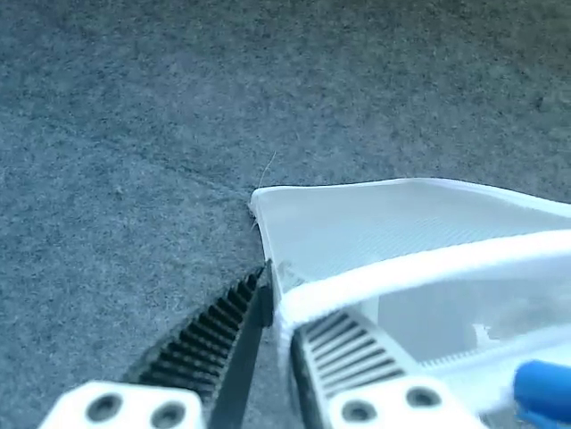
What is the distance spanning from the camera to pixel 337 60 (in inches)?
13.22

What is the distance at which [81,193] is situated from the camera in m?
0.30

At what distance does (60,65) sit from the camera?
0.33 meters

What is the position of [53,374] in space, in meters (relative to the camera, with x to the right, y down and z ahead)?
(-0.150, 0.104, 0.261)

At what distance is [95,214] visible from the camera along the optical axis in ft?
0.96

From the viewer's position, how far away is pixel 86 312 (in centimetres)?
27.2

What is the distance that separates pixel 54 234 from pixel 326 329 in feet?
0.83

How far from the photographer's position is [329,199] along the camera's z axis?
0.951 feet

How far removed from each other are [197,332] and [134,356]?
193mm

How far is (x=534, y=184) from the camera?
30.9cm

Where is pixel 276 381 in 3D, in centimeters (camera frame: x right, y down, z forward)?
(-0.6, 10.9, 26.3)

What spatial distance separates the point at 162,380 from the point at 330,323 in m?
0.04

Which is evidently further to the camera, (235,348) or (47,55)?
(47,55)

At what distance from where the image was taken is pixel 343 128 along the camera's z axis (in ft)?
1.04

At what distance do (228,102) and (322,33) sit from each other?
0.10m

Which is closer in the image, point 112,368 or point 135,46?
point 112,368

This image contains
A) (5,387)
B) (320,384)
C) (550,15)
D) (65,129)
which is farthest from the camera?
(550,15)
